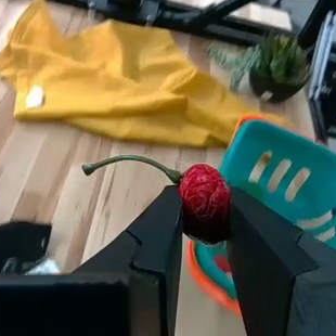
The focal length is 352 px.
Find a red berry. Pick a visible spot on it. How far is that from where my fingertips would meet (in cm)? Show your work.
Where the fingertips would meet: at (209, 205), depth ≈ 11.0 cm
Red berry: at (204, 190), depth ≈ 9.9 cm
Forward = object depth − fingertip depth = 9.9 − 11.0 = -1.1 cm
Right of the fingertips ≈ -0.2 cm
Down from the fingertips ≈ -0.6 cm
Total distance = √(forward² + right² + down²) = √((-1.1)² + (-0.2)² + (-0.6)²) = 1.3 cm
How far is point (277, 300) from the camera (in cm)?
6.4
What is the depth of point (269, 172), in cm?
48.5
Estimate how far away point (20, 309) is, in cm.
3.5
